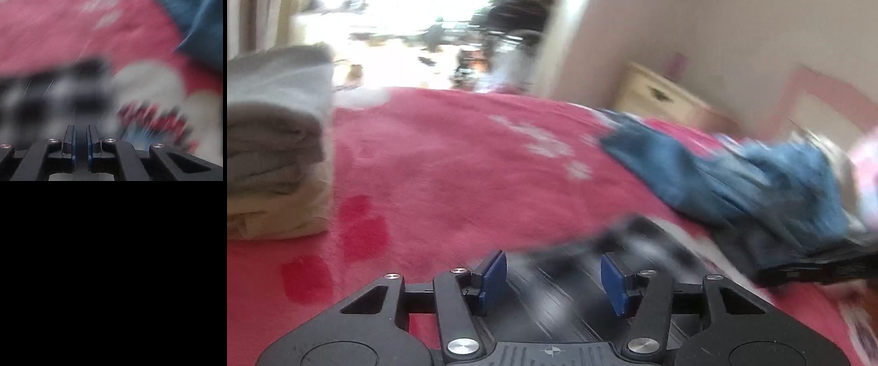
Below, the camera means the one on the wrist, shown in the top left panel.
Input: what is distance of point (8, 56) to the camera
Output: 34.9 centimetres.
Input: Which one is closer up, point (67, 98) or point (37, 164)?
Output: Point (37, 164).
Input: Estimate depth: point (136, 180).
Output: 6.8 centimetres.
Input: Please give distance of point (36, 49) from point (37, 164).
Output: 31.0 centimetres.
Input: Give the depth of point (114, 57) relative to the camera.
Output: 31.6 centimetres.
